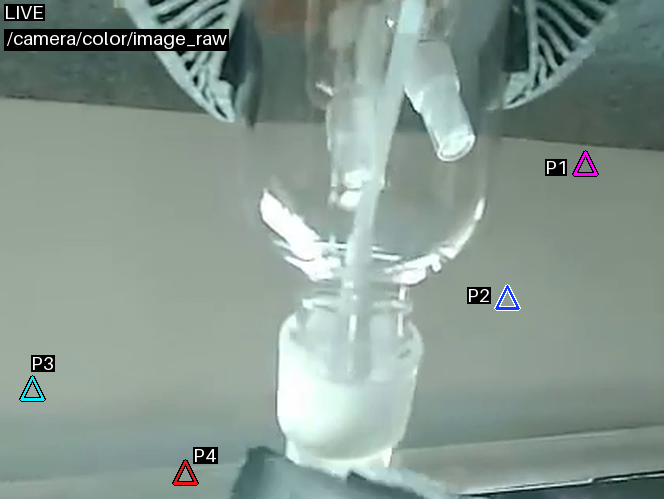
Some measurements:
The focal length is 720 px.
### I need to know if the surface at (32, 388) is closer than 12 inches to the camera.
No.

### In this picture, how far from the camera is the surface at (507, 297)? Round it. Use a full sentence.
In this image, the depth of the surface at (507, 297) is roughly 21 inches.

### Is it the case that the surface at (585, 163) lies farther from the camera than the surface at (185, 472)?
Yes.

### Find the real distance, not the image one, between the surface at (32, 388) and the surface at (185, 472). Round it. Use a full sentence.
Measured in 3D, the distance from the surface at (32, 388) to the surface at (185, 472) is 4 inches.

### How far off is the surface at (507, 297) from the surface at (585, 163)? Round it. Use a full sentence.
The direct distance between the surface at (585, 163) and the surface at (507, 297) works out to 6 inches.

